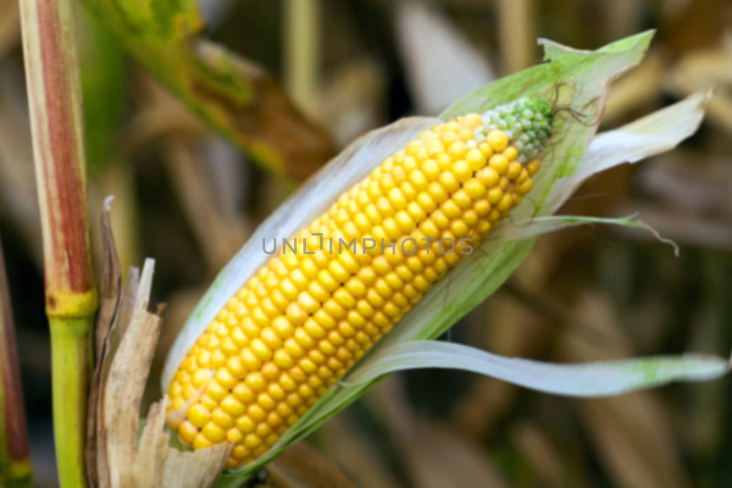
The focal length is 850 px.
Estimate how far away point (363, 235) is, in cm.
29.4
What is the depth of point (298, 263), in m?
0.305
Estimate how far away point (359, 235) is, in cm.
29.4
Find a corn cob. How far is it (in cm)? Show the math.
Location: (353, 280)
Edge pixels: (183, 438), (543, 102)
Apparent size = √((543 − 183)² + (438 − 102)²) = 492 px
Actual size ≈ 17.5 cm
Depth = focal length × actual size / apparent size = 850 × 17.5 / 492 = 30.2 cm
